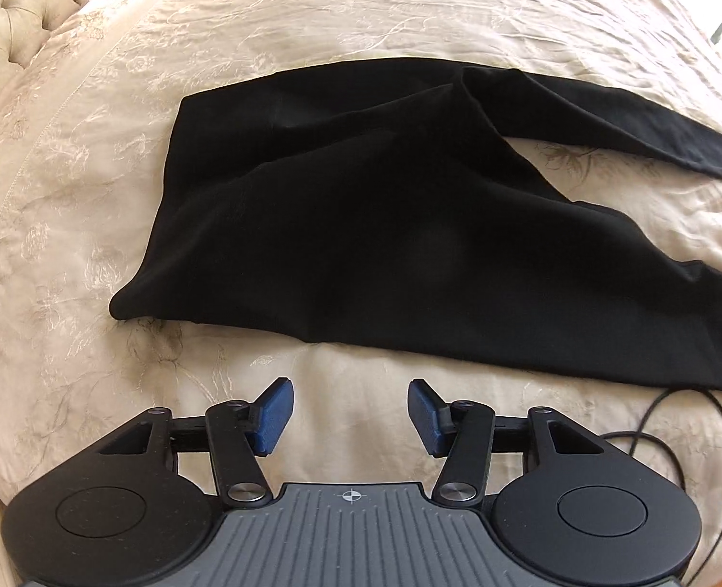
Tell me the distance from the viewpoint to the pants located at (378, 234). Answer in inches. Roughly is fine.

9 inches.

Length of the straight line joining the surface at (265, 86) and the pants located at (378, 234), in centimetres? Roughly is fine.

22 centimetres.

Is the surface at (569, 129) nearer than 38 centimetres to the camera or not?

Yes.

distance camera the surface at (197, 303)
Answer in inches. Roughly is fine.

8 inches.

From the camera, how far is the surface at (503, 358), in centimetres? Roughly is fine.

20 centimetres.

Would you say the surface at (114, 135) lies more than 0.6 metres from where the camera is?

No.

